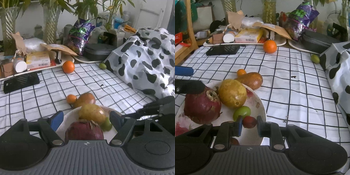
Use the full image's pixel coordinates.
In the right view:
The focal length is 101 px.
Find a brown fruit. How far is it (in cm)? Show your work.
Position in the image: (250, 80)
Edge pixels: (243, 74), (261, 84)
Size in pixels = √((261 − 243)² + (84 − 74)²) = 21 px
Physical size ≈ 5.1 cm
Depth = focal length × physical size ÷ size in pixels = 101 × 5.1 ÷ 21 = 24.5 cm
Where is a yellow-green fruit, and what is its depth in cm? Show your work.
Position in the image: (232, 93)
Edge pixels: (220, 85), (245, 102)
Size in pixels = √((245 − 220)² + (102 − 85)²) = 30 px
Physical size ≈ 5.9 cm
Depth = focal length × physical size ÷ size in pixels = 101 × 5.9 ÷ 30 = 19.9 cm
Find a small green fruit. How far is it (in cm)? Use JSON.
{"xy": [242, 112], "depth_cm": 18.5}
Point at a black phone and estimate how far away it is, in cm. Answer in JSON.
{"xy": [223, 50], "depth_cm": 38.5}
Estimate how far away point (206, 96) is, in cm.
16.4
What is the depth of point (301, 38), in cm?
34.9
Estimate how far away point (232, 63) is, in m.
0.331
